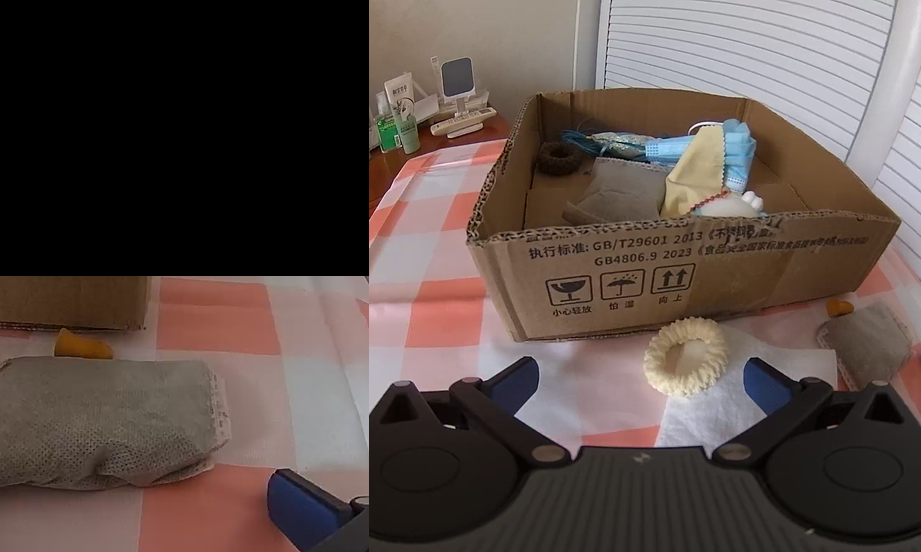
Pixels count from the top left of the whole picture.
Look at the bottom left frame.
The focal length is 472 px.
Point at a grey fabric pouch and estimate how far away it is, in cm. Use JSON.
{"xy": [99, 425], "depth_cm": 15.1}
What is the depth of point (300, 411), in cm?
17.1
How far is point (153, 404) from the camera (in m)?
0.158
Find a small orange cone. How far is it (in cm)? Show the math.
Location: (81, 346)
Edge pixels: (54, 342), (110, 346)
Span in pixels = sqrt((110 - 54)^2 + (346 - 342)^2) = 56 px
Actual span: about 2.2 cm
Depth = focal length * actual span / span in pixels = 472 * 2.2 / 56 = 18.5 cm
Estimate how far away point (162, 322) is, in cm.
20.9
